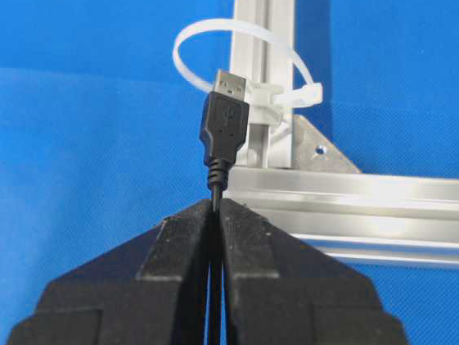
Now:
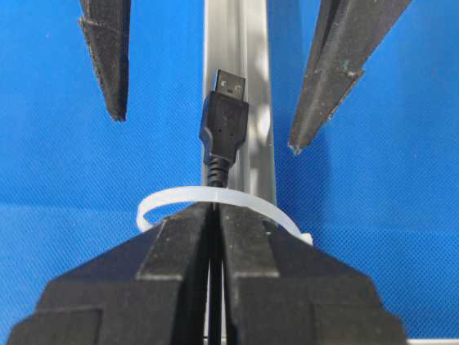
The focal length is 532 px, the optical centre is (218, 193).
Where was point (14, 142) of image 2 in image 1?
[69, 28]
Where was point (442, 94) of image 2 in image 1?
[450, 4]
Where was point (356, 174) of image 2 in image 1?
[366, 66]
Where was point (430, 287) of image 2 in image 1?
[425, 156]
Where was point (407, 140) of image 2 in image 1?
[415, 40]
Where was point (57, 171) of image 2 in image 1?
[106, 51]
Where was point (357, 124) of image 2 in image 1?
[370, 26]
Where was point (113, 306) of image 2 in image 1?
on the gripper
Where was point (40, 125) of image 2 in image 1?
[92, 15]
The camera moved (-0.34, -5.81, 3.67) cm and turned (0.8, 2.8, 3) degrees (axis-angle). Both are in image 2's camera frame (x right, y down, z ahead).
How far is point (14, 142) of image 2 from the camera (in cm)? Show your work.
Match in image 1: (69, 28)
Lens distortion: small
With the camera's turn undone = (69, 28) rotated by (-0.8, -2.8, -3) degrees = (33, 42)
Shift in y = 42 − 142 = -100 px
Pixels from centre = 42 − 193 = -151 px
Depth = (focal length × move down − pixels from centre × move ahead) / shift = (532 × (-5.81) − (-151) × 3.67) / (-100) = (-3090.92 − (-554.17)) / (-100) = -2536.75 / (-100) = 25.4 cm
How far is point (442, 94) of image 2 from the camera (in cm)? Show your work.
Match in image 1: (450, 4)
Lens distortion: small
With the camera's turn undone = (450, 4) rotated by (-0.8, -2.8, -3) degrees = (409, 5)
Shift in y = 5 − 94 = -89 px
Pixels from centre = 5 − 193 = -188 px
Depth = (focal length × move down − pixels from centre × move ahead) / shift = (532 × (-5.81) − (-188) × 3.67) / (-89) = (-3090.92 − (-689.96)) / (-89) = -2400.96 / (-89) = 27.0 cm
